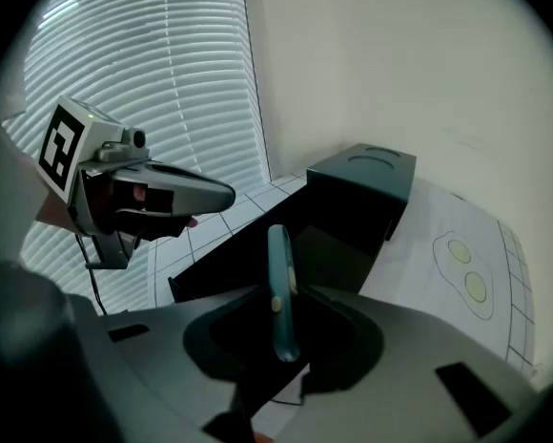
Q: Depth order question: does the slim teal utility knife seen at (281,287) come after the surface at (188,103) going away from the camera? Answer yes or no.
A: No.
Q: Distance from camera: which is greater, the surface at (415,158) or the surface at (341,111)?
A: The surface at (341,111).
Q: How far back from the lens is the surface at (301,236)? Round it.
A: 21cm.
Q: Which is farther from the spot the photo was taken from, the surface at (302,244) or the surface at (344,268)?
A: The surface at (302,244).
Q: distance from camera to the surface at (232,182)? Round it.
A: 34cm.
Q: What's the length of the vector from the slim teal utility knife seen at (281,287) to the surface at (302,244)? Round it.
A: 11cm.
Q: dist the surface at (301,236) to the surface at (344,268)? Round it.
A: 8cm.
